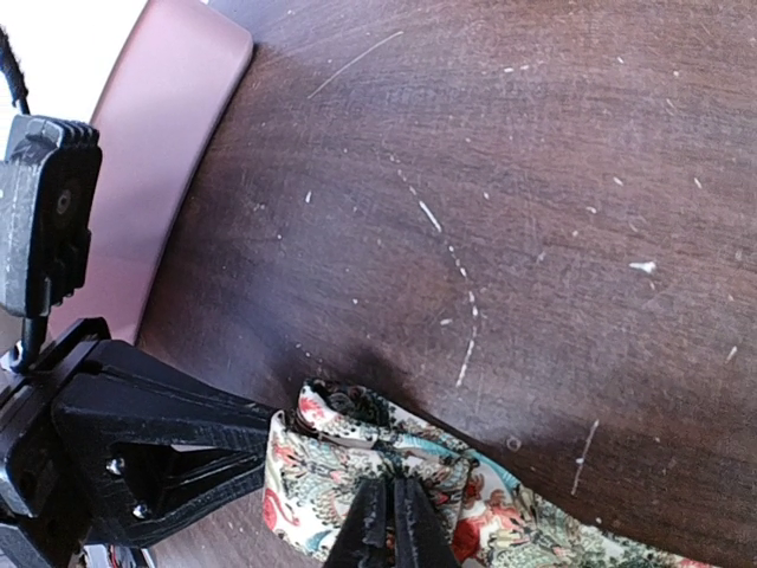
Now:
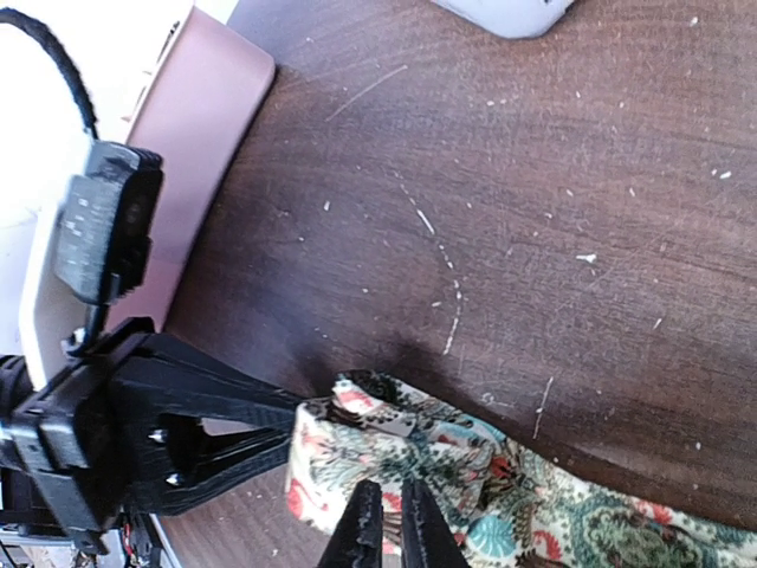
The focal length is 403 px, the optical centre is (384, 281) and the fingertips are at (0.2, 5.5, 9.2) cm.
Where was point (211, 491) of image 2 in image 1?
[182, 521]
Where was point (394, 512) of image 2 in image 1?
out of view
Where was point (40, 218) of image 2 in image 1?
out of view
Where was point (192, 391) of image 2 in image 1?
[147, 415]
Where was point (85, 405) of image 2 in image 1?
[23, 443]
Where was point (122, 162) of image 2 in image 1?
[43, 139]
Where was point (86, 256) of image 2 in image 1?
[8, 260]
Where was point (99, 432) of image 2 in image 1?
[45, 471]
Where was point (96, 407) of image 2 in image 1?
[38, 442]
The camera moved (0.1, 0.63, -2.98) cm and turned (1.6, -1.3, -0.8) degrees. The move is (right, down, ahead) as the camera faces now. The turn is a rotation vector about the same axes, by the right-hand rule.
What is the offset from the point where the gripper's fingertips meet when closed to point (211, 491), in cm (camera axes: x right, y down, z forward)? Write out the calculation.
Match in image 1: (182, 521)
Lens distortion: too large to triangulate
Depth ~ 13.4 cm
Right of the camera ~ -6.8 cm
Down from the camera ~ 8.3 cm
From the fingertips = (right, down, depth) - fingertips = (-6.8, 8.3, 13.4) - (0.2, 5.5, 9.2) = (-7.0, 2.8, 4.2) cm
Would the fingertips close on that exact spot? no
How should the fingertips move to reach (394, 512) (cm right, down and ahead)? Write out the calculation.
Match in image 1: out of view, so can't triangulate
Depth ~ 9.2 cm
Right of the camera ~ 0.3 cm
Down from the camera ~ 6.0 cm
From the fingertips = (right, down, depth) - fingertips = (0.3, 6.0, 9.2) - (0.2, 5.5, 9.2) = (0.1, 0.5, 0.0) cm
Would the fingertips close on that exact spot? yes
